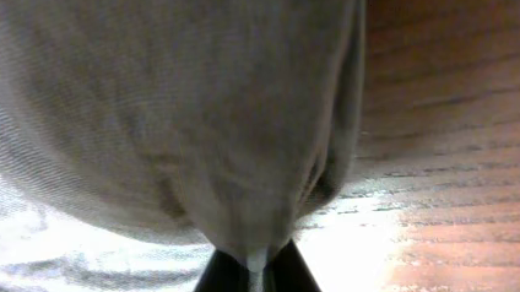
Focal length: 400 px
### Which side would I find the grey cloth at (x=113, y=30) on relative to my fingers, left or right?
left

